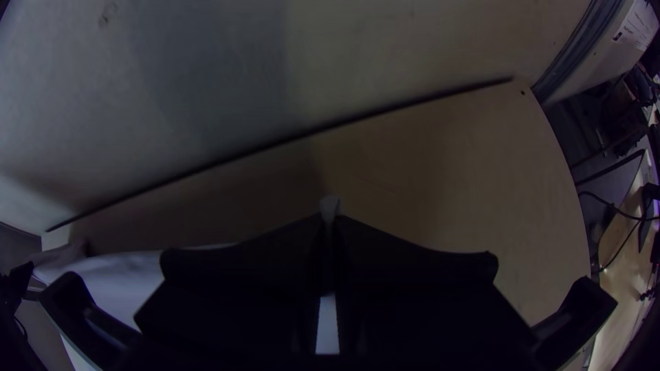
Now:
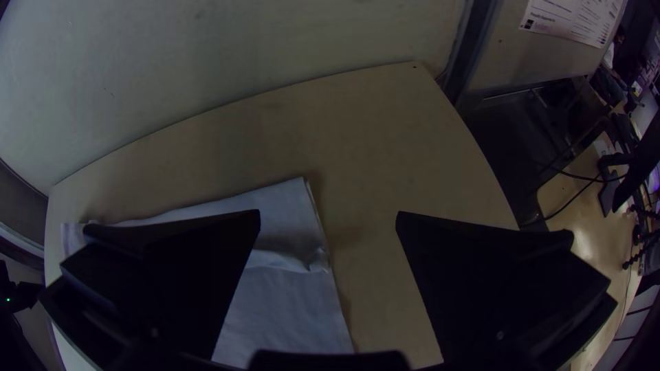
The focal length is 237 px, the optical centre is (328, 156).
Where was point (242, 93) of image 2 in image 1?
[242, 144]
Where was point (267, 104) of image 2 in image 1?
[294, 176]
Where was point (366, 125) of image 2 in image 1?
[476, 224]
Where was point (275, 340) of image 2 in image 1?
out of view
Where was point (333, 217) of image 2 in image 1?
out of view
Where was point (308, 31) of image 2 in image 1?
[380, 28]
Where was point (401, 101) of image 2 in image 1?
[519, 167]
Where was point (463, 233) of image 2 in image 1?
on the gripper
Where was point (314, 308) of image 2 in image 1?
out of view
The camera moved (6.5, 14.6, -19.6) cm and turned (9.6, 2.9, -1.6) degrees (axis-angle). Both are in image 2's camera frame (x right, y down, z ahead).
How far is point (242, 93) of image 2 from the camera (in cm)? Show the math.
Same point in image 1: (242, 144)
Lens distortion: too large to triangulate
Depth ≈ 42.5 cm
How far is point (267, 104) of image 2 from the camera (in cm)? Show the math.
Same point in image 1: (294, 176)
Lens distortion: small
With the camera's turn undone = (294, 176) rotated by (-9.6, -2.9, 1.6) degrees = (279, 216)
Parallax in y = 216 - 104 = 112 px
Pixels from centre = 216 - 156 = 60 px
Depth = (focal length × move down - pixels from centre × move ahead) / parallax = (237 × 14.6 - 60 × (-19.6)) / 112 = (3460.2 - (-1176)) / 112 = 4636.2 / 112 = 41.4 cm
